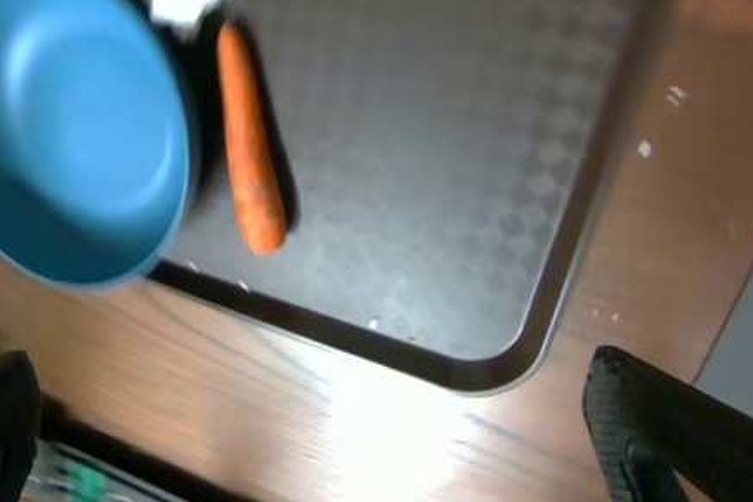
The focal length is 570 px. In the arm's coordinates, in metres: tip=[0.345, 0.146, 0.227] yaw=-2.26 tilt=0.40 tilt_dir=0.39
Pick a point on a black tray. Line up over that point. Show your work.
Black tray: at (451, 2)
Spot straight below the gripper: (450, 157)
Offset right in the image ≈ -0.005 m
Offset up in the image ≈ 0.081 m
Image right, in the arm's axes = (cos(yaw), sin(yaw)) = (cos(-2.26), sin(-2.26)) = (-0.636, -0.772)
Image up, in the arm's axes = (-sin(yaw), cos(yaw)) = (0.772, -0.636)
Move = offset right * image right + offset up * image up = -0.005 * (-0.636, -0.772) + 0.081 * (0.772, -0.636) = (0.066, -0.048) m
Target = tip + move = (0.345, 0.146) + (0.066, -0.048) = (0.411, 0.098) m
Distance to move = sqrt(0.066^2 + (-0.048)^2) = 0.082 m
Lined up to begin with (within 0.02 m)? 0.082 >= 0.02, so no
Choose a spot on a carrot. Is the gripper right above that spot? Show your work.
Carrot: at (259, 207)
Spot straight below the gripper: (450, 157)
Offset right in the image ≈ -0.104 m
Offset up in the image ≈ -0.033 m
Image right, in the arm's axes = (cos(yaw), sin(yaw)) = (cos(-2.26), sin(-2.26)) = (-0.636, -0.772)
Image up, in the arm's axes = (-sin(yaw), cos(yaw)) = (0.772, -0.636)
Move = offset right * image right + offset up * image up = -0.104 * (-0.636, -0.772) + (-0.033) * (0.772, -0.636) = (0.041, 0.101) m
Target = tip + move = (0.345, 0.146) + (0.041, 0.101) = (0.386, 0.247) m
Distance to move = sqrt(0.041^2 + 0.101^2) = 0.109 m
Lined up (within 0.02 m)? 0.109 >= 0.02, so no
